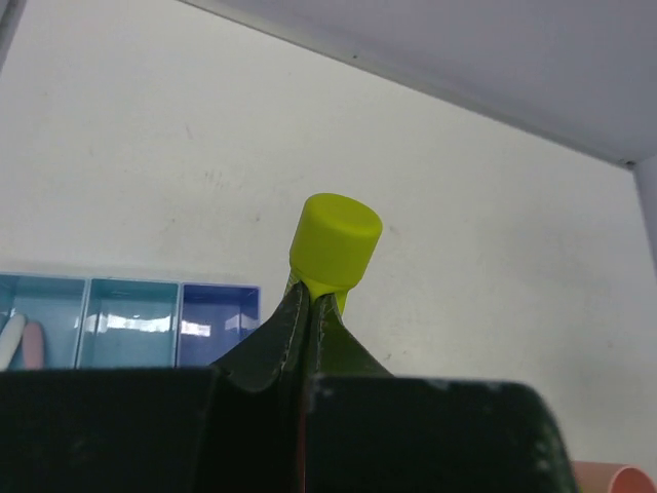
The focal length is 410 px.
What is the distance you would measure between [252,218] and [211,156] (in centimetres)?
9.0

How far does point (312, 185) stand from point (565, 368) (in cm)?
48.6

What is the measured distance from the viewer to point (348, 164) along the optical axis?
0.568 meters

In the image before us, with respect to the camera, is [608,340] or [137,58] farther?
[608,340]

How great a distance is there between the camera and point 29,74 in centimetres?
43.1

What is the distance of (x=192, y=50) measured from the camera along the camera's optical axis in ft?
1.702

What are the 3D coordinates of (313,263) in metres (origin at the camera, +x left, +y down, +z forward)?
(0.004, 0.004, 0.135)

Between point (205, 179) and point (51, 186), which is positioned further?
point (205, 179)

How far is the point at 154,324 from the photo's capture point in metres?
0.410

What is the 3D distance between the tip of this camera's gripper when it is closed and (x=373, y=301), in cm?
38.3

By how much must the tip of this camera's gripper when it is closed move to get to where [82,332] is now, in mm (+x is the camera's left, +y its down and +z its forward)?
(196, 50, 180)

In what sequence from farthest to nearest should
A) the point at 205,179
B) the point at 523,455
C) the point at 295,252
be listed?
the point at 205,179 > the point at 295,252 > the point at 523,455

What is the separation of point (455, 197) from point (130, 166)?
461 mm

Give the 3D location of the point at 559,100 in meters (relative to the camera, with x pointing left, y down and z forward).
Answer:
(-0.431, -0.279, 0.737)

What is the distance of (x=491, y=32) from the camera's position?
60.3 centimetres

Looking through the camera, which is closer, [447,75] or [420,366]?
[420,366]

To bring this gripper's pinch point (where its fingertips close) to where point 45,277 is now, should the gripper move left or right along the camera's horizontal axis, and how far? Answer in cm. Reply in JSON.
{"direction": "left", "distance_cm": 22.4}

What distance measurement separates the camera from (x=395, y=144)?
61.5cm

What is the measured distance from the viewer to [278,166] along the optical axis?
52.3 centimetres

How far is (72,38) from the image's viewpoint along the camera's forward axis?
0.461 m

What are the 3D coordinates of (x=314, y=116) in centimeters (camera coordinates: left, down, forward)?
(1.7, -18.9, 56.8)

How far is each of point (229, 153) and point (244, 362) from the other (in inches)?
17.91

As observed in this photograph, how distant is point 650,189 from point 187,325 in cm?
99.6

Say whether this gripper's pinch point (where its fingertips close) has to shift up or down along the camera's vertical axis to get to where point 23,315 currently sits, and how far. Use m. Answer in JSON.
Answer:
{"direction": "down", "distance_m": 0.042}

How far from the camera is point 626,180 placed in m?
0.857

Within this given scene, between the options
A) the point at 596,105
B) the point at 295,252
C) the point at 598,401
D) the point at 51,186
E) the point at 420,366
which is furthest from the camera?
the point at 596,105

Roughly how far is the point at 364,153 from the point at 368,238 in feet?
1.563
